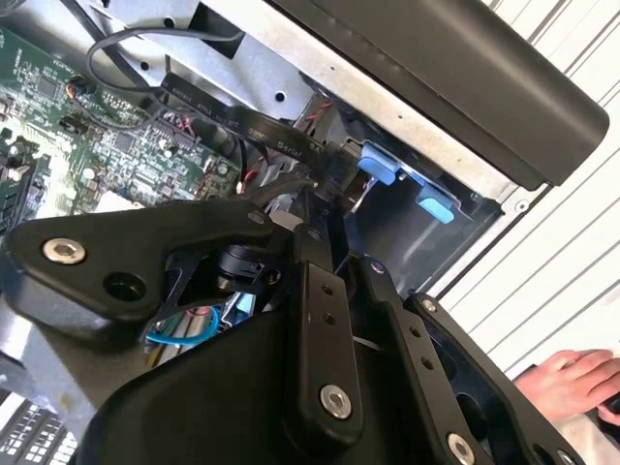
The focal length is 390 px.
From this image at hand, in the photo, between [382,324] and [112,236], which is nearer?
[112,236]

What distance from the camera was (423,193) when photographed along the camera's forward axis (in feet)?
0.518

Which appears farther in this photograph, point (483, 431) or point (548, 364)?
point (548, 364)

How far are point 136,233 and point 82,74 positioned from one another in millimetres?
252

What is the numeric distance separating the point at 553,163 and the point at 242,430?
135mm

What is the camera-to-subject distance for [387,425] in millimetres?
76

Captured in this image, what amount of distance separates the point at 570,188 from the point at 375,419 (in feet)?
1.091

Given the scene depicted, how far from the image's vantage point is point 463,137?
0.439ft

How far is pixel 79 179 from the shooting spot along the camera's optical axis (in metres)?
0.301

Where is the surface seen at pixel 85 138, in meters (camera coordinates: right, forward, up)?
(-0.168, 0.286, 0.070)

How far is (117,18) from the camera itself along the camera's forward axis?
180 millimetres

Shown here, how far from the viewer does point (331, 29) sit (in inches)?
4.63

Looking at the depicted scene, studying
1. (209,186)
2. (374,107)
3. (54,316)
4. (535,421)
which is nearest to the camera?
(54,316)

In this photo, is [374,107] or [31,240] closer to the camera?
[31,240]

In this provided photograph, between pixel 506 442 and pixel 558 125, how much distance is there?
0.105m

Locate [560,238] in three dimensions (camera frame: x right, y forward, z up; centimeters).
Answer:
(23.0, 34.7, -0.7)

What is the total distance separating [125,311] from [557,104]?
0.145 metres

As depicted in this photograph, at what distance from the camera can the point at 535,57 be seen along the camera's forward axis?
0.416ft

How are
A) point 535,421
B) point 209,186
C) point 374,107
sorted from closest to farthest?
point 535,421
point 374,107
point 209,186

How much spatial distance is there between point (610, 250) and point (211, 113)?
38.7cm

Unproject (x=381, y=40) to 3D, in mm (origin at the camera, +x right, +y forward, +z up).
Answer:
(23, 119, 59)

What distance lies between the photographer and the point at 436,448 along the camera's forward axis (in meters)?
0.066

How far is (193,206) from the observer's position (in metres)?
0.104
